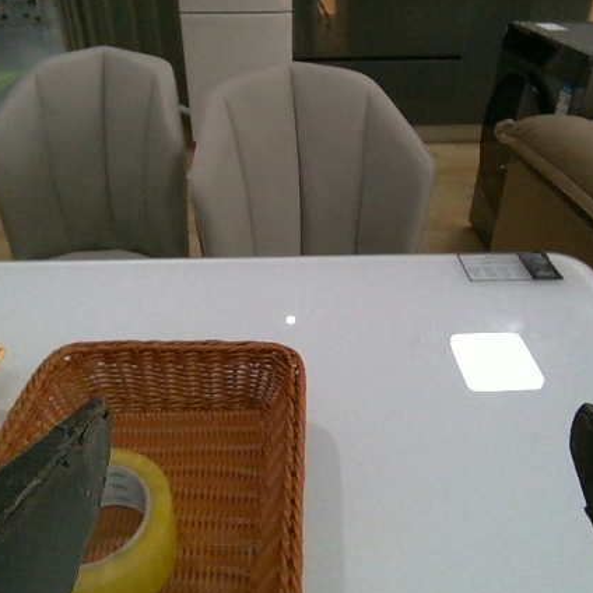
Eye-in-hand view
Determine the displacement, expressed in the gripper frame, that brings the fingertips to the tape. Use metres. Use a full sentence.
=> The arm brings its fingertips to the tape by translating the gripper 0.123 m left, 0.269 m down and 0.137 m forward.
